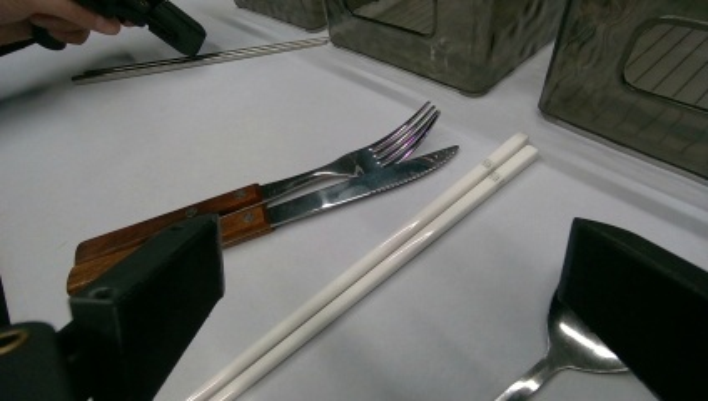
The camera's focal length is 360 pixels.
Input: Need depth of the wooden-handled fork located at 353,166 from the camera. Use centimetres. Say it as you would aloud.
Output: twenty centimetres
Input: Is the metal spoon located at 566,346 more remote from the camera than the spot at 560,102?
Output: no
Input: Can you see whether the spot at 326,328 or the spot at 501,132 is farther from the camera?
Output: the spot at 501,132
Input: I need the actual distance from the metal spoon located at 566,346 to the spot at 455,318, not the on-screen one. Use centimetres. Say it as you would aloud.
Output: four centimetres
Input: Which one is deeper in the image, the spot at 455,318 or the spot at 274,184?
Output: the spot at 274,184
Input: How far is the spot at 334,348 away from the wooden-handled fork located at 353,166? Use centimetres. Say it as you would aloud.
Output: ten centimetres
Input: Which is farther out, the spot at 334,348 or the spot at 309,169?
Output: the spot at 309,169
